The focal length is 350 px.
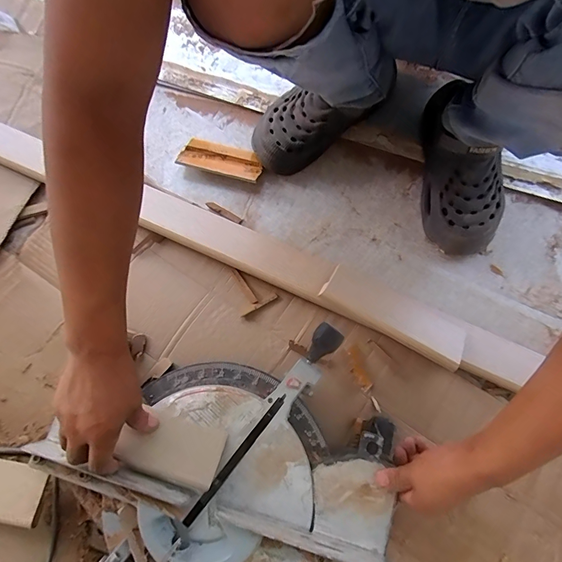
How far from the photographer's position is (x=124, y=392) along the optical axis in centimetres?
37.5

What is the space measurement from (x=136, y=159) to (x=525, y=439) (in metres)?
0.448

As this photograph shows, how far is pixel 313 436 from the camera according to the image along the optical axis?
472mm

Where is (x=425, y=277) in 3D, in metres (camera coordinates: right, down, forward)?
(0.238, -0.006, 0.577)

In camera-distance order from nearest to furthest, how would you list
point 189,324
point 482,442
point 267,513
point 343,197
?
1. point 482,442
2. point 267,513
3. point 189,324
4. point 343,197

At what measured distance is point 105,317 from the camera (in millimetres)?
351

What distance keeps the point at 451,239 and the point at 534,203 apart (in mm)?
191

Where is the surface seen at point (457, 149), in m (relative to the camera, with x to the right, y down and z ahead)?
(0.257, -0.192, 0.513)

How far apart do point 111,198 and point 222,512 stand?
0.355m

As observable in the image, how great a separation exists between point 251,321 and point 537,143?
41.5 cm

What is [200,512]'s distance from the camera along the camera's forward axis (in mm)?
423

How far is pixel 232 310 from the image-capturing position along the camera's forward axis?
565 mm

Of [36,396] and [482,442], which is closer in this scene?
[482,442]

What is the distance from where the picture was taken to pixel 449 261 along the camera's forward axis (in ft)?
1.910

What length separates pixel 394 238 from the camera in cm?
59.4

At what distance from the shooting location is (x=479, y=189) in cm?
54.0

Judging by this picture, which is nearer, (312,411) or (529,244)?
(312,411)

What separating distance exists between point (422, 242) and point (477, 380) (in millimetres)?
230

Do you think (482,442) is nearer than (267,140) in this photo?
Yes

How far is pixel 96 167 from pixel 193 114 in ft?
1.345

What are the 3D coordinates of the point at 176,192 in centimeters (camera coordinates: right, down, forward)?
(-18.6, -15.6, 62.4)

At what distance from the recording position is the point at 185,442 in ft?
1.449

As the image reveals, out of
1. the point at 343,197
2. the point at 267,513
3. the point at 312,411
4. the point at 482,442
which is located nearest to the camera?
the point at 482,442
